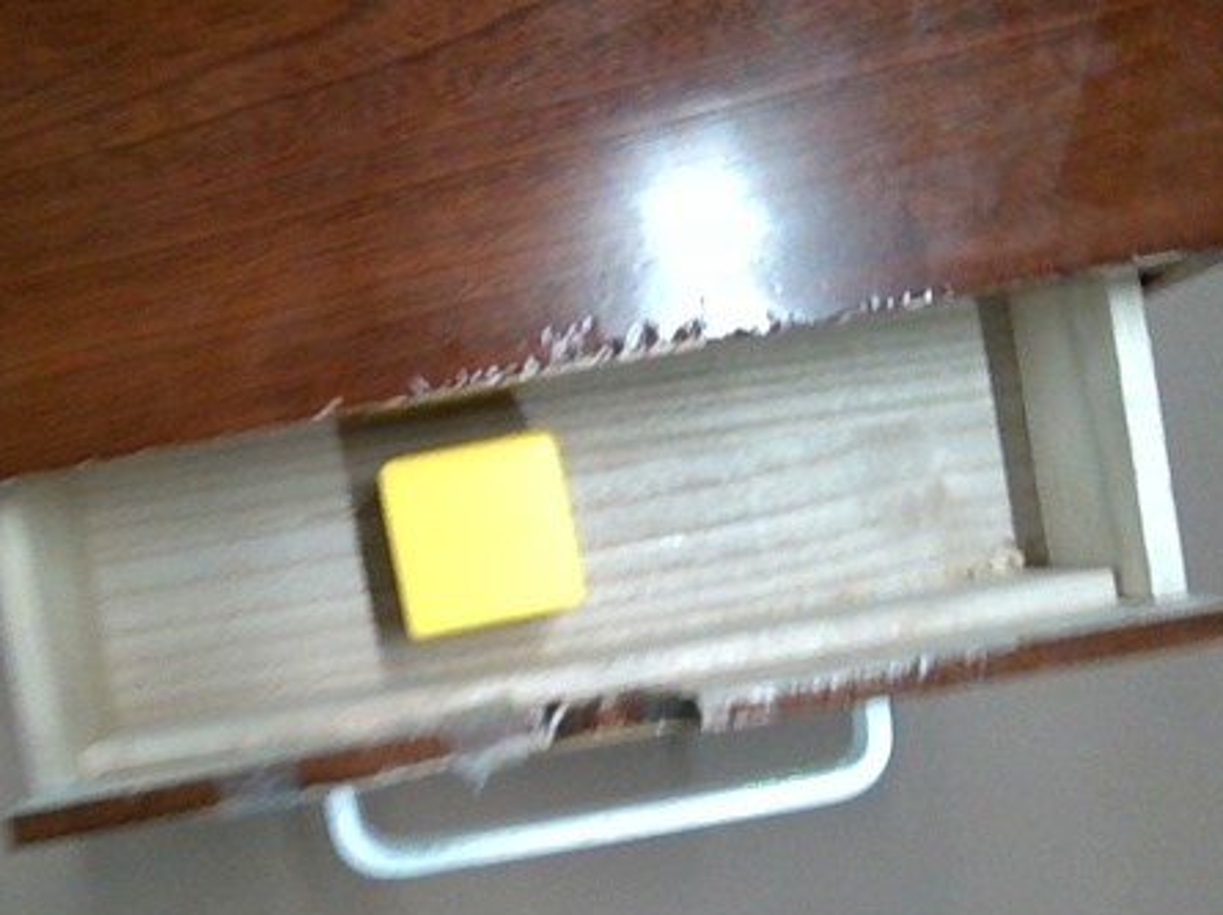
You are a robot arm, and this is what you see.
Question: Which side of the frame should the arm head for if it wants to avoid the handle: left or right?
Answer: right

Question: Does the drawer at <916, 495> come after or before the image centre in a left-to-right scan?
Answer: after

